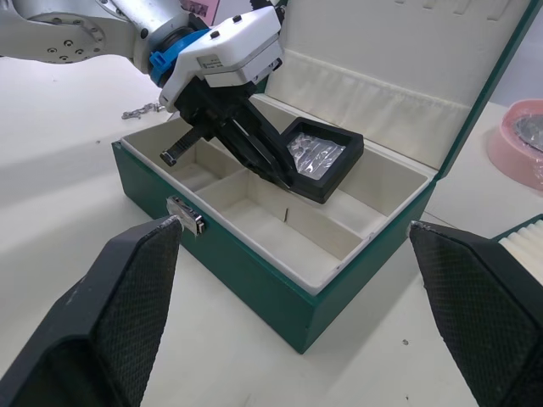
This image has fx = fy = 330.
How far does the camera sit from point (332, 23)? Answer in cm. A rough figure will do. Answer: 32 cm
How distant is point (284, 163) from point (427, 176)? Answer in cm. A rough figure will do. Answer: 12 cm
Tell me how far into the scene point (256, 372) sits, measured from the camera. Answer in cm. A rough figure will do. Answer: 20 cm
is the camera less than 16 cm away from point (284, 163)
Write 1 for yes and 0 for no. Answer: 0
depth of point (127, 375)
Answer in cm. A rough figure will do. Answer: 7 cm
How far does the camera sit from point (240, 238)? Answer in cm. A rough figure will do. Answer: 21 cm
